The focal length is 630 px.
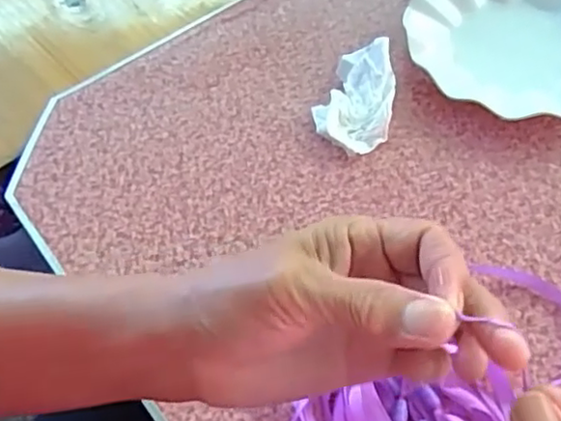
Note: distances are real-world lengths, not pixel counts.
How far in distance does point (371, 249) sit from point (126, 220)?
245 mm

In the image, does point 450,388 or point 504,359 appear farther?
point 450,388

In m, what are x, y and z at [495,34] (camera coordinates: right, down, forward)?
(0.187, -0.152, 0.516)

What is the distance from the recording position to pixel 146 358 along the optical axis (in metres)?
0.282

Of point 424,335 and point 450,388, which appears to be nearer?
point 424,335

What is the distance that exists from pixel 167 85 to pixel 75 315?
0.274 meters

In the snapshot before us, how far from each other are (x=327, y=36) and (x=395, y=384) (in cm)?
31.4

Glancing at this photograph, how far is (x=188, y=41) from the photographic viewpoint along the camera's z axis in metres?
0.562

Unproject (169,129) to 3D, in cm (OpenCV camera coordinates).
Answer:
(-8.5, -6.5, 50.7)

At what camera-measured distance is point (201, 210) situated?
18.20 inches

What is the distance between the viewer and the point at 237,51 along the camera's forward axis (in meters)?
0.545

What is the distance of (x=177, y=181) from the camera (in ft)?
1.574

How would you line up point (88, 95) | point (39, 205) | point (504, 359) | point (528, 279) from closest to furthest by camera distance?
1. point (504, 359)
2. point (528, 279)
3. point (39, 205)
4. point (88, 95)

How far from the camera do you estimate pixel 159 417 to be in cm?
38.1

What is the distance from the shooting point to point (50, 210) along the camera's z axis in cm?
47.7

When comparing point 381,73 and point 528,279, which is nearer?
point 528,279

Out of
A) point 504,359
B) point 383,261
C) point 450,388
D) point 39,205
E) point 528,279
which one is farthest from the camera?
point 39,205

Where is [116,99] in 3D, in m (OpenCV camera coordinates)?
(-0.132, -0.092, 0.531)

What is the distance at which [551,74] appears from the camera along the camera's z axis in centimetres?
47.5

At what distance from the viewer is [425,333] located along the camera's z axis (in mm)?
228

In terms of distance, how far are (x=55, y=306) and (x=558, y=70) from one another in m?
0.395

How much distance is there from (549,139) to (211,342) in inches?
12.53

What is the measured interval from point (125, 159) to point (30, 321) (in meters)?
0.200
